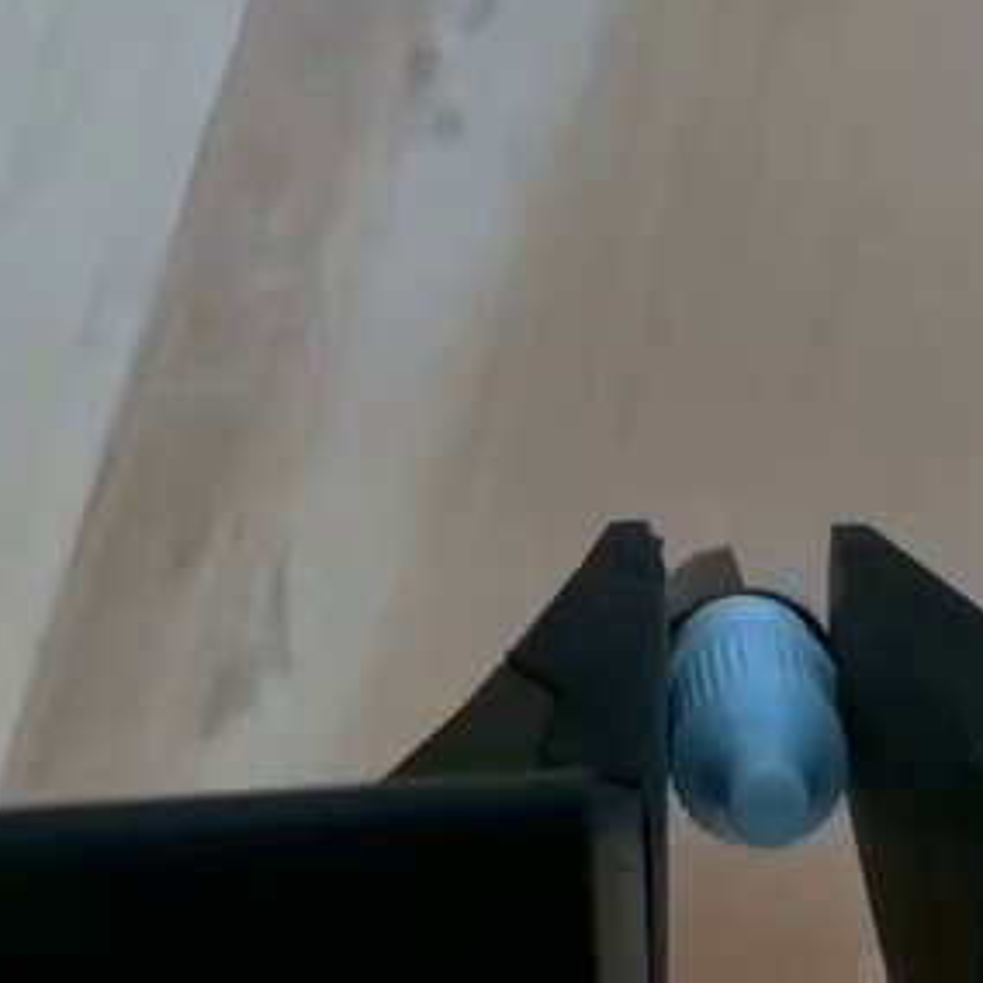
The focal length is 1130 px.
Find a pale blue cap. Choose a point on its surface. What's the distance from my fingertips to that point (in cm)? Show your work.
Where the fingertips would meet: pixel (750, 567), depth ~ 11.0 cm
Pale blue cap: pixel (749, 714), depth ~ 8.5 cm
Forward = object depth - fingertip depth = 8.5 - 11.0 = -2.5 cm
Right of the fingertips ~ -0.2 cm
Down from the fingertips ~ 0.7 cm
Distance = sqrt(forward**2 + right**2 + down**2) = sqrt((-2.5)**2 + (-0.2)**2 + 0.7**2) = 2.6 cm
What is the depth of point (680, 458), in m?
0.166
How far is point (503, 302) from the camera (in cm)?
16.1
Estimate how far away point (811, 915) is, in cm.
18.0
